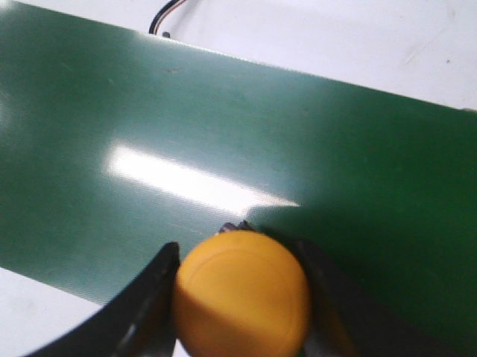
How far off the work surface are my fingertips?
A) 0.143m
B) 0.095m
A
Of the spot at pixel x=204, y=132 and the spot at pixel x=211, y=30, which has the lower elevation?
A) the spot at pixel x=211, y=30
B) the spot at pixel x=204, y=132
A
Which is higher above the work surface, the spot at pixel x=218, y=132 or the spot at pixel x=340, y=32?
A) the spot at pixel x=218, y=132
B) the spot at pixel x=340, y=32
A
